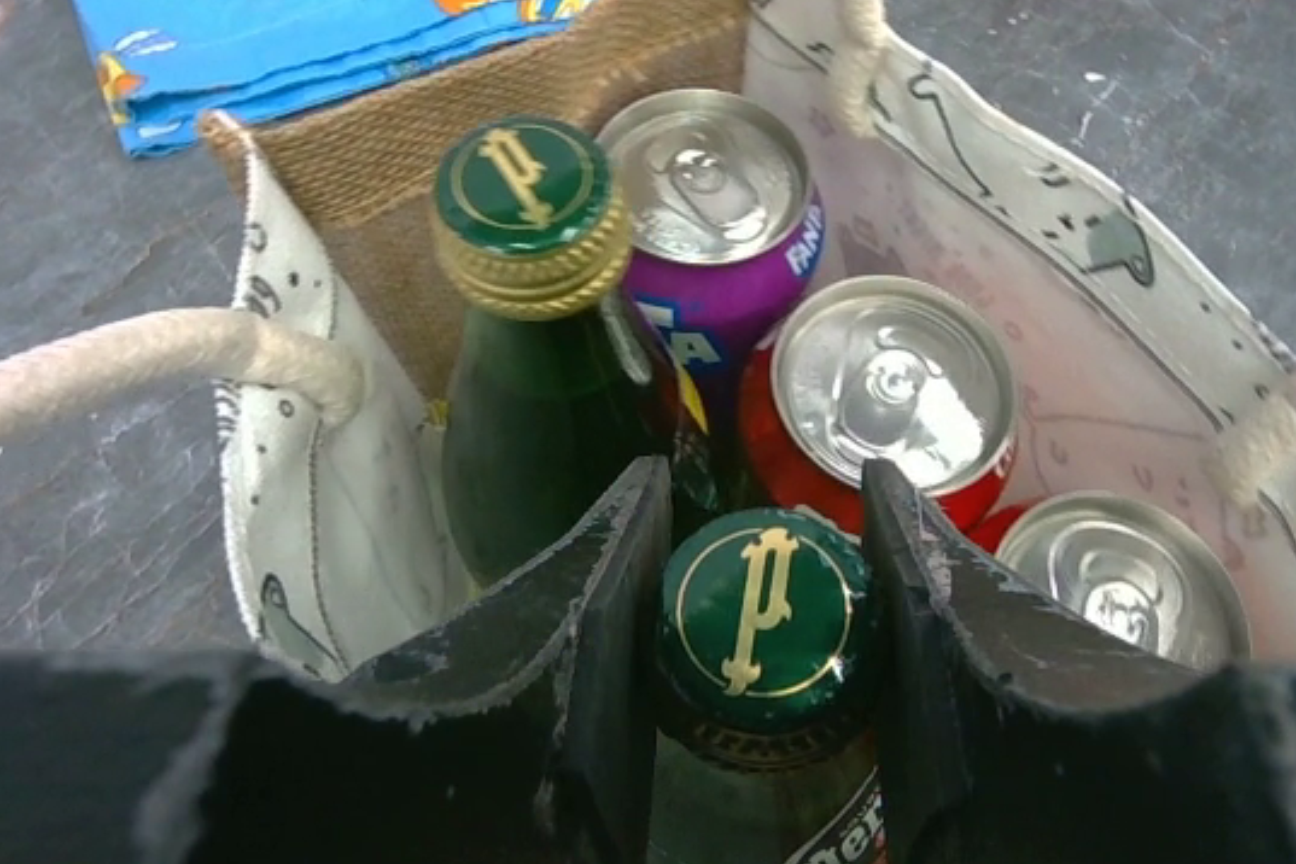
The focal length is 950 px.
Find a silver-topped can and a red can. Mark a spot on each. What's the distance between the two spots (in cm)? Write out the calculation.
Silver-topped can: at (1113, 558), depth ≈ 18.8 cm
Red can: at (882, 370), depth ≈ 20.4 cm
Gap across the image ≈ 5.8 cm
Depth gap = 20.4 − 18.8 = 1.6 cm
Distance = √(gap across the image² + depth gap²) = √(5.8² + 1.6²) = 6.0 cm
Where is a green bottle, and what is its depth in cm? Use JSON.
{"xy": [565, 384], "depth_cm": 15.7}
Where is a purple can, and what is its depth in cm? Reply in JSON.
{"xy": [710, 172], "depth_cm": 22.7}
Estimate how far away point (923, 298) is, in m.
0.214
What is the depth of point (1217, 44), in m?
0.441
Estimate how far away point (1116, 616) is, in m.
0.182
